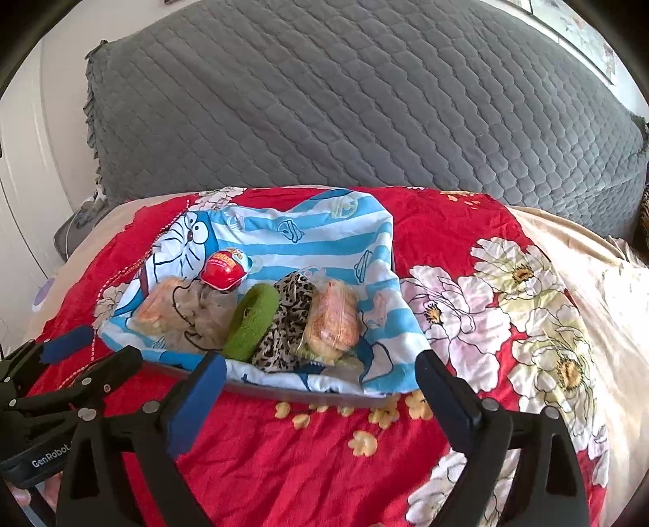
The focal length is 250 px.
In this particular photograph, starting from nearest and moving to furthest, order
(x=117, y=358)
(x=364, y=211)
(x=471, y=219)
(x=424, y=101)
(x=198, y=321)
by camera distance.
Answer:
1. (x=117, y=358)
2. (x=198, y=321)
3. (x=364, y=211)
4. (x=471, y=219)
5. (x=424, y=101)

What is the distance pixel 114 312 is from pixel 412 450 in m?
0.332

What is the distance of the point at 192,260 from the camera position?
317mm

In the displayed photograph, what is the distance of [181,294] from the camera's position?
22.8cm

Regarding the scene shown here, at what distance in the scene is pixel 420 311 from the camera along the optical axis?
236 mm

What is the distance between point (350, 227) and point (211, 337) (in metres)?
0.196

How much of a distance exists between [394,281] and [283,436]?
15.9cm

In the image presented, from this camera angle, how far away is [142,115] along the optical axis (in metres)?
0.396

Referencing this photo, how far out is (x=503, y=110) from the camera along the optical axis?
1.130 feet

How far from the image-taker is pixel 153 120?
1.344ft

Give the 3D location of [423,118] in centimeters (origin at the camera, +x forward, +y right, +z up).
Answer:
(40.3, 20.6, 34.1)

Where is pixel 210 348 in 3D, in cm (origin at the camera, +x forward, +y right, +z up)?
(19.9, -10.1, -5.8)

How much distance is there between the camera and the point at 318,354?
18.1 cm

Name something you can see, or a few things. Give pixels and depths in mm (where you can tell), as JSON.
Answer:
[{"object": "beige mesh puff", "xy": [203, 312]}, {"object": "blue-and-white striped cartoon cloth", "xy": [304, 243], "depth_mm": 314}, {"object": "leopard-print cloth", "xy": [292, 324], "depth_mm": 216}, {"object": "orange wrapped packet", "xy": [158, 310], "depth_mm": 222}, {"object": "green ring", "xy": [252, 320]}, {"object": "grey tray", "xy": [284, 391], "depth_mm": 169}]

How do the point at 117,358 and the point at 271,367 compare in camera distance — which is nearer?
the point at 117,358

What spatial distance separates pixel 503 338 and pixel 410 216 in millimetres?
221

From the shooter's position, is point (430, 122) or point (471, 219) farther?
point (430, 122)

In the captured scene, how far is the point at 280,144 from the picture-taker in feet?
1.527
